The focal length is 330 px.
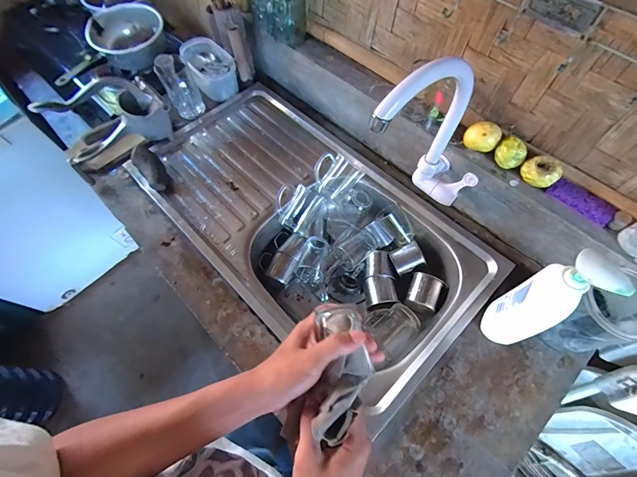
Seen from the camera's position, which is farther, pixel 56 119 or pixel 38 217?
pixel 38 217

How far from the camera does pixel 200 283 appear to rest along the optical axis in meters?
0.620

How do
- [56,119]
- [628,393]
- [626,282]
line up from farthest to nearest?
[56,119], [628,393], [626,282]

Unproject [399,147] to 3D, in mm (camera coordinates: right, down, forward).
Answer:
(175, -197, 704)

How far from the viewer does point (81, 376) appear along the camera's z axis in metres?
1.362

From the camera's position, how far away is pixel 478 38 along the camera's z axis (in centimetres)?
54.3

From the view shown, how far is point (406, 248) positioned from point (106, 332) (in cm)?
144.8

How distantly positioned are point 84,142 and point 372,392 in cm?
83.3

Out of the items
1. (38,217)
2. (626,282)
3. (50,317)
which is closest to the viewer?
(626,282)

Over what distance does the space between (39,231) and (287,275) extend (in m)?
1.281

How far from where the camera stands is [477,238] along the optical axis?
25.55 inches

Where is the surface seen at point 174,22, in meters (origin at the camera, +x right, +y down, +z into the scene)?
(-0.540, -0.810, 1.225)

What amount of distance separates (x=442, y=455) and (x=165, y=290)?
1360 millimetres

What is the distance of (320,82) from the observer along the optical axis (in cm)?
77.0

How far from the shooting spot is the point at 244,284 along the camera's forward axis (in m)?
0.611

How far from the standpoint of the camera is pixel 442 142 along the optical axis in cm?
52.6

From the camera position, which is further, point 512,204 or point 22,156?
point 22,156

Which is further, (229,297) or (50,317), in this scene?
(50,317)

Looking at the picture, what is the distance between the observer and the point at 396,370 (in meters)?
0.538

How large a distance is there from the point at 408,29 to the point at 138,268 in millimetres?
1518

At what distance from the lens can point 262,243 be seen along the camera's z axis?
70.1 centimetres

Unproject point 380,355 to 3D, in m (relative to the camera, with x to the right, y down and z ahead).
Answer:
(0.071, 0.134, 0.375)

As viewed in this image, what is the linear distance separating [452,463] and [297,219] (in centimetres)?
50.0
